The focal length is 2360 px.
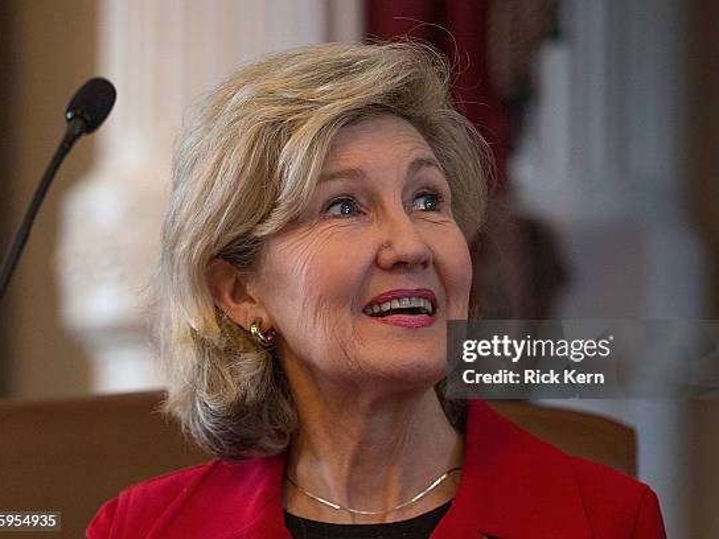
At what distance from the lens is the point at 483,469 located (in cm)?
298

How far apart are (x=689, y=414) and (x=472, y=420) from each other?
1.82 ft

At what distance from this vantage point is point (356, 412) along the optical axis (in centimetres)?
297

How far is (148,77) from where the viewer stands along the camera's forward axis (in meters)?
4.37

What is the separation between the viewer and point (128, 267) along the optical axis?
4.40 meters

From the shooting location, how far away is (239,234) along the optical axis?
9.72 ft

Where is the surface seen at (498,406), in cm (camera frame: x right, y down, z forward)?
(21, 20, 353)

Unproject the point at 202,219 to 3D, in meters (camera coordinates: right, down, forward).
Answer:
(-0.20, -0.06, 2.99)

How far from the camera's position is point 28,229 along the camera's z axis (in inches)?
146

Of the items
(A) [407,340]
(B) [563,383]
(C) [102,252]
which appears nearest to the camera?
(A) [407,340]

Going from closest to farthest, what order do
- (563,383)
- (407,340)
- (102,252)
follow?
(407,340) < (563,383) < (102,252)

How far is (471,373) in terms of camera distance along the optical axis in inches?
136

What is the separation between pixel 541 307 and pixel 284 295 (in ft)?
2.78

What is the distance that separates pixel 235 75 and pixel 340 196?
0.31 m

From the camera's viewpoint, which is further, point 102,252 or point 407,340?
point 102,252

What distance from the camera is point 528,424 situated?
3.53 metres

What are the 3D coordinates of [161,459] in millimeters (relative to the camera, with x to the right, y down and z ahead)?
(-313, 300, 3735)

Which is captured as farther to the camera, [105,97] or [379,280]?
[105,97]

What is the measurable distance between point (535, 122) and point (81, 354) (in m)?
1.16

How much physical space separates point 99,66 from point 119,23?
0.30 feet

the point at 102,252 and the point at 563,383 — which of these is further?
the point at 102,252

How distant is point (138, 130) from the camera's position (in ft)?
14.5

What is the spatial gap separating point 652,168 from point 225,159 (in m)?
1.01
